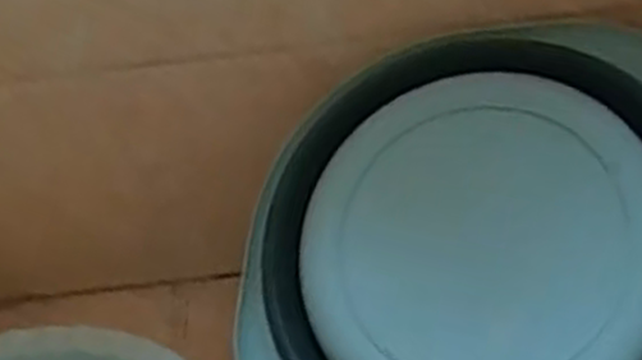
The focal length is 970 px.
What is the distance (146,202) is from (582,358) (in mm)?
461

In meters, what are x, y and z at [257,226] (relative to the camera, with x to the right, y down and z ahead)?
(-0.048, 0.036, 0.755)

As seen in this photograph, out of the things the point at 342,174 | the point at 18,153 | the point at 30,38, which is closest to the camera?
the point at 342,174

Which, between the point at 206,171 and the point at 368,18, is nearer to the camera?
the point at 368,18

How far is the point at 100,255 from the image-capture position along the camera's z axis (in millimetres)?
981

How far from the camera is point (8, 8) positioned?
0.791m

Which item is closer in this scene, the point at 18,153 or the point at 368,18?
the point at 368,18

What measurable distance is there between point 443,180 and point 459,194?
0.017 meters

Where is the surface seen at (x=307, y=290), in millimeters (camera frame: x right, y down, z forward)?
(-10, 84, 734)

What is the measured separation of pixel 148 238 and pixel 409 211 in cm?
36.6

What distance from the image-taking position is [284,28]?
0.792 m

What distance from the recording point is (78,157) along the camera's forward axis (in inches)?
35.18

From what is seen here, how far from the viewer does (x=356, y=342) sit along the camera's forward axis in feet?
2.304

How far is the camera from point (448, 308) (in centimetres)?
67.4

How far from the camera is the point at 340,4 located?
0.790m

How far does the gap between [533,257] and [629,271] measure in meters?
0.067

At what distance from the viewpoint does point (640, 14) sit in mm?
777

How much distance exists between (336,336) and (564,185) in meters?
0.199

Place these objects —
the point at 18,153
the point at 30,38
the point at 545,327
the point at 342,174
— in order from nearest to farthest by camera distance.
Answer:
the point at 545,327 → the point at 342,174 → the point at 30,38 → the point at 18,153

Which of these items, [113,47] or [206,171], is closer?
[113,47]

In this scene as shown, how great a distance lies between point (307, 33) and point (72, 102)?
21.6cm

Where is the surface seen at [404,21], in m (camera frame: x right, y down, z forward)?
(0.070, -0.132, 0.809)

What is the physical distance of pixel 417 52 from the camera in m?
0.734
